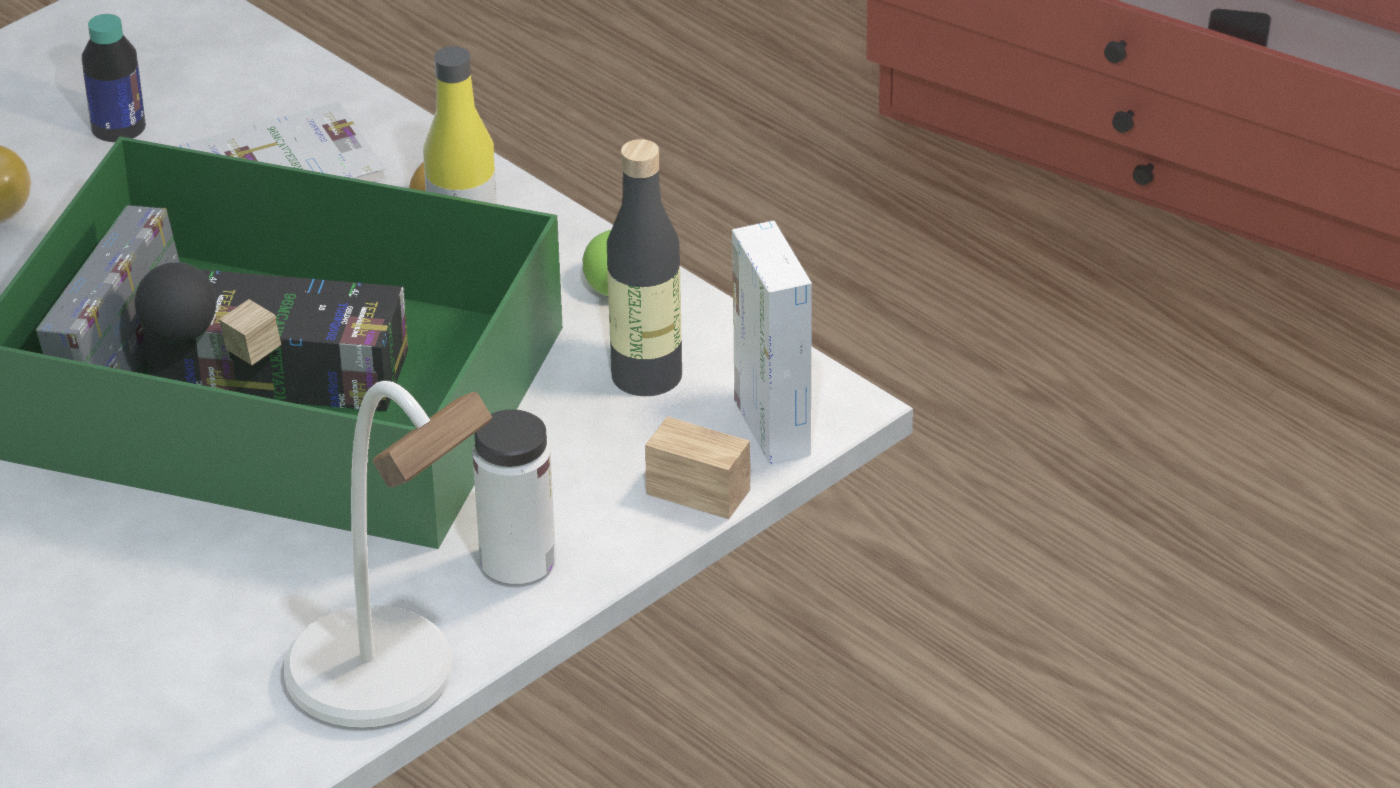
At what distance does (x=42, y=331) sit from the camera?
10.381ft

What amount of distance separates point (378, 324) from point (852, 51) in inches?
85.03

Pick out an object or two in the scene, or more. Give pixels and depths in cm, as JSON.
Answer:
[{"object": "box", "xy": [314, 336], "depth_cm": 320.2}, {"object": "ball", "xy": [175, 302], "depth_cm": 315.4}]

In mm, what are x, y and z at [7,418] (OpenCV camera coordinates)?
(-564, 20, 3164)

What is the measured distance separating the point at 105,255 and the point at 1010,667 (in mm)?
1435

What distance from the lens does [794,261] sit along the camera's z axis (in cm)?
309.5

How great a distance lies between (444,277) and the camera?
332.4cm

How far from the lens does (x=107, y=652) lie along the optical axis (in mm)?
3013

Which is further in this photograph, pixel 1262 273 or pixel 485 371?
pixel 1262 273

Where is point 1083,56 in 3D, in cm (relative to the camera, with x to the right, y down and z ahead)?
(47.0, -41.4, 476.3)

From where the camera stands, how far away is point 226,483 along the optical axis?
10.272 ft

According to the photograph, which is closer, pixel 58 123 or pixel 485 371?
pixel 485 371

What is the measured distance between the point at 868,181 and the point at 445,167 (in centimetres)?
182.7

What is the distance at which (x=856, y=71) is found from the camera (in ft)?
17.202

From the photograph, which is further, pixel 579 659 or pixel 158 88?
pixel 579 659

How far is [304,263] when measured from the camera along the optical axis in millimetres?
3364

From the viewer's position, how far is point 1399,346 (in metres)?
4.760

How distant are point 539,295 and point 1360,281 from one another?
1.887 m
